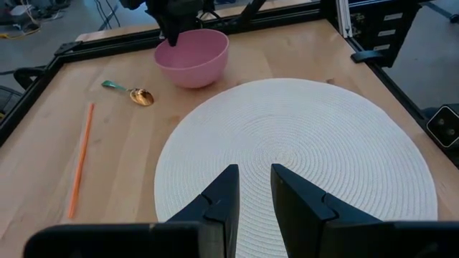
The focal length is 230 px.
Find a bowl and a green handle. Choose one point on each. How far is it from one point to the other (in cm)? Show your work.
Bowl: pixel (185, 56), depth ≈ 51.1 cm
Green handle: pixel (107, 83), depth ≈ 53.1 cm
Difference in the image plane ≈ 19.0 cm
Depth difference = 53.1 - 51.1 = 2.0 cm
Straight-line distance = sqrt(difference in the image plane^2 + depth difference^2) = sqrt(19.0^2 + 2.0^2) = 19.1 cm
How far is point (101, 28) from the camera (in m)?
3.178
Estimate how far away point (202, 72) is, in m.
0.427
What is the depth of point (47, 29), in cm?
344.4
